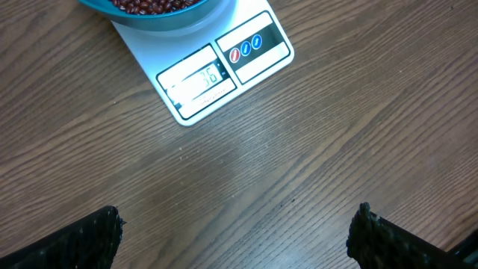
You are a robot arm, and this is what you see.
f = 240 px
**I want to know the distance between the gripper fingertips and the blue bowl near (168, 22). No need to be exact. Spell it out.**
seven inches

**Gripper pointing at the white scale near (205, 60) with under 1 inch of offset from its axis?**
no

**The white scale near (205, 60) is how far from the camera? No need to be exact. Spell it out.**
ten inches

